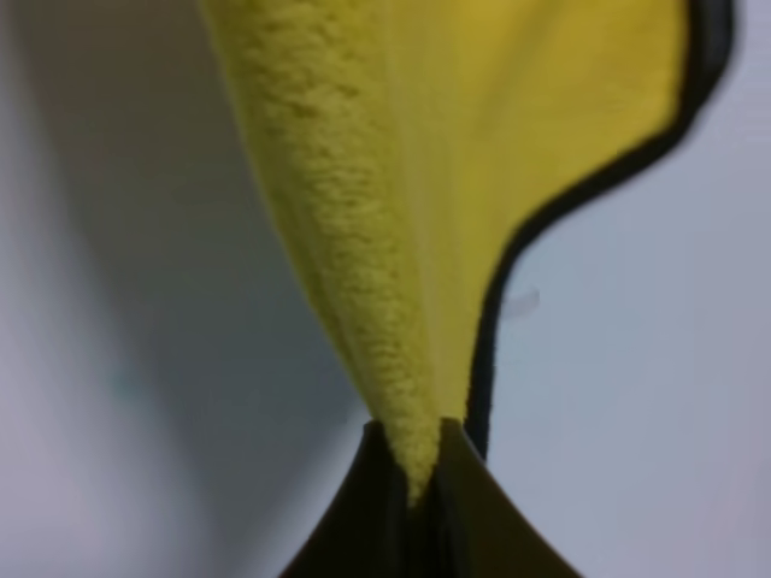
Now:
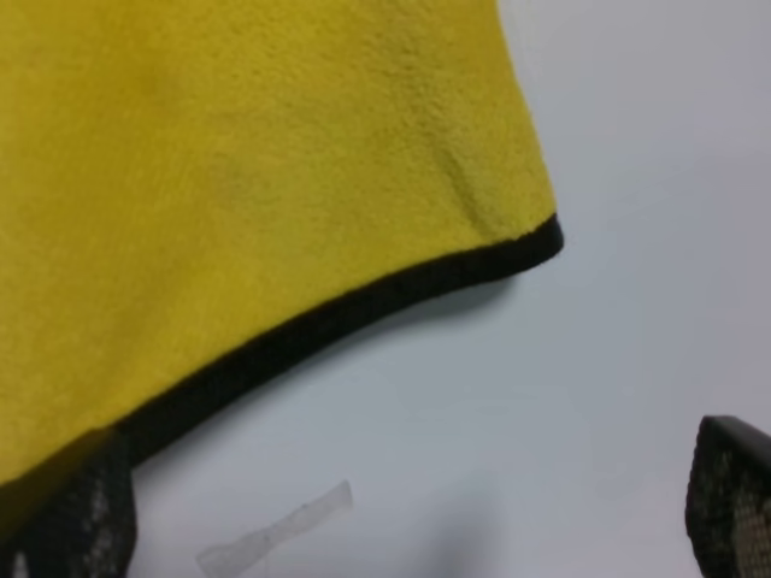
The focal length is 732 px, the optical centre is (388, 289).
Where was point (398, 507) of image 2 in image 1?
[552, 309]
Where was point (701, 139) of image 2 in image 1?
out of view
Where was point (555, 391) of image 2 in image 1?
[664, 249]
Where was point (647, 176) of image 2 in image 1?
[744, 100]
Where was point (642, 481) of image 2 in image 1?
[711, 334]
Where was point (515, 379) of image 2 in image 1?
[639, 233]
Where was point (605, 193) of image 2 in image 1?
[716, 106]
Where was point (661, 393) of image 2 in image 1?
[733, 269]
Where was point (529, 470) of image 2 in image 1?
[638, 305]
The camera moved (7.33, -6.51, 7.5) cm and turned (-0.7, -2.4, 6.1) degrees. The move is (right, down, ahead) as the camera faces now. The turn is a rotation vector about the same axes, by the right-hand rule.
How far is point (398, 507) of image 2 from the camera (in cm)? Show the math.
In image 1: (552, 309)
Lens distortion: small
With the camera's turn undone = (552, 309) rotated by (0.7, 2.4, -6.1) degrees = (585, 281)
Disparity in y = 281 - 507 = -226 px
Pixels from centre = 281 - 289 = -8 px
Depth = (focal length * move down - pixels from centre * move ahead) / disparity = (732 * (-6.51) - (-8) * 7.5) / (-226) = (-4765.32 - (-60)) / (-226) = -4705.32 / (-226) = 20.8 cm
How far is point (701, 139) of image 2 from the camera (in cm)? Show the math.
In image 1: out of view, so can't triangulate
Estimated depth ~ 24.2 cm
